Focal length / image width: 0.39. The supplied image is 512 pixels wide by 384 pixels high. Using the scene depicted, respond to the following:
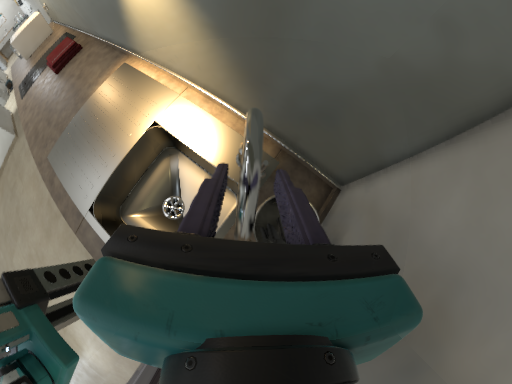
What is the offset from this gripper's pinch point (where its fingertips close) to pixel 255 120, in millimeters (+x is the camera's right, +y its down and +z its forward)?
(4, -68, 15)

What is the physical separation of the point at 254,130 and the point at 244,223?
10.5 cm

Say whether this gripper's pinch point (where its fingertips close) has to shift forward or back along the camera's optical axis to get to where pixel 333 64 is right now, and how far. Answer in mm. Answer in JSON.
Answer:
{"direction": "forward", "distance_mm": 21}

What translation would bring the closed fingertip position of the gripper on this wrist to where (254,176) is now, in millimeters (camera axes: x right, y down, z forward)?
(3, 0, -3)

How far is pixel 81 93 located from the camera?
1.651 feet

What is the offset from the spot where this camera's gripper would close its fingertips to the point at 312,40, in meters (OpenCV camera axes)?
(0.084, -0.196, 0.004)

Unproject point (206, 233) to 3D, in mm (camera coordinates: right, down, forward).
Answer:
(-25, 21, 97)

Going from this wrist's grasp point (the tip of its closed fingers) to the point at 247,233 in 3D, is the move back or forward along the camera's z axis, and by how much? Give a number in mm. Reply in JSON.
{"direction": "forward", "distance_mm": 29}

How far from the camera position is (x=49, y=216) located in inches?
46.16

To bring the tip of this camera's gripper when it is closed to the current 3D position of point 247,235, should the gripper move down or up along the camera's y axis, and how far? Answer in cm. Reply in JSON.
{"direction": "down", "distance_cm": 7.0}

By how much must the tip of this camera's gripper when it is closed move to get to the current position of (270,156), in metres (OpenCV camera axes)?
(0.044, -0.079, 0.316)

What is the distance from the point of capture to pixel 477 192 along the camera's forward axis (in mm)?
105

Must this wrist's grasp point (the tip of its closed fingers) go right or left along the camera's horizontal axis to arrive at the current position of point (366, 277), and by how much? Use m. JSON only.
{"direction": "right", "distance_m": 0.050}

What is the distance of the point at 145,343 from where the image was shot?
37mm

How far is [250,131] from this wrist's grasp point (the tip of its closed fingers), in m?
0.052

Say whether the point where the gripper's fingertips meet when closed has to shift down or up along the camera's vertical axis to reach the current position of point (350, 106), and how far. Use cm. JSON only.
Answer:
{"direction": "up", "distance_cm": 12.4}

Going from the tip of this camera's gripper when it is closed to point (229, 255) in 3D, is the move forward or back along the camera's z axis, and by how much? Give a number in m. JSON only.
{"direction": "back", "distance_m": 0.137}

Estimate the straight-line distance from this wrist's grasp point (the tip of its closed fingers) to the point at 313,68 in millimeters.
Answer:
207
